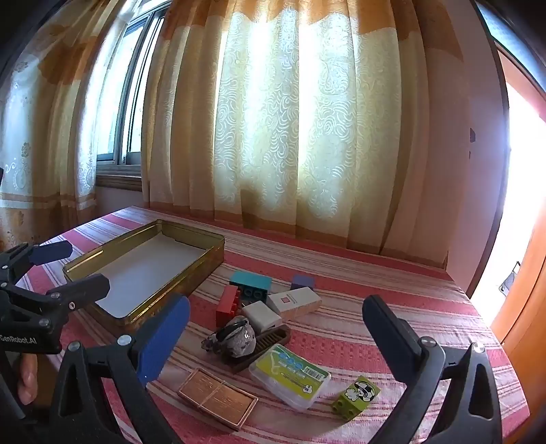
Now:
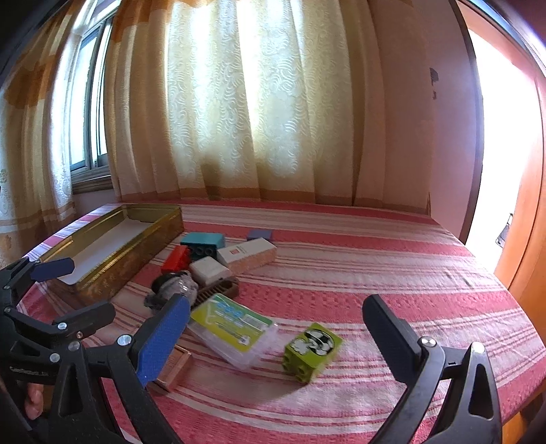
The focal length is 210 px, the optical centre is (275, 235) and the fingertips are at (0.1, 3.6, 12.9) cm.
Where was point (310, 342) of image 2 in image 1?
[359, 391]
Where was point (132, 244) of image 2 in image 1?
[181, 277]
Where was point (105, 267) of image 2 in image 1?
[155, 301]
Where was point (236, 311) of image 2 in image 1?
[297, 363]
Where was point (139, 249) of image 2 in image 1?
[186, 282]
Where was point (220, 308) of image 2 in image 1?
[282, 359]
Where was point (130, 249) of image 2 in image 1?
[178, 282]
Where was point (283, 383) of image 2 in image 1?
[331, 421]
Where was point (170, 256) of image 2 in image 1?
[222, 296]
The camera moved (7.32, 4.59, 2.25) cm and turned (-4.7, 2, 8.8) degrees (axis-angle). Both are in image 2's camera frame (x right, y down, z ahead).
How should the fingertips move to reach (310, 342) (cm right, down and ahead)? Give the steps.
In image 1: (359, 391)
Lens distortion: too large to triangulate
Estimated depth ≈ 14.8 cm
Right of the camera ≈ 2.7 cm
Down from the camera ≈ 8.4 cm
Offset = (right, down, depth) − fingertips = (2.7, 8.4, 14.8) − (0.1, 3.6, 12.9) = (2.6, 4.8, 1.9) cm
Between the fingers? no
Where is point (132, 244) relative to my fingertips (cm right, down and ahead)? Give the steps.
In image 1: (181, 277)
Lens distortion: too large to triangulate
Estimated depth ≈ 25.6 cm
Right of the camera ≈ -21.0 cm
Down from the camera ≈ 1.3 cm
Offset = (right, down, depth) − fingertips = (-21.0, 1.3, 25.6) − (0.1, 3.6, 12.9) = (-21.1, -2.3, 12.7) cm
Between the fingers? no
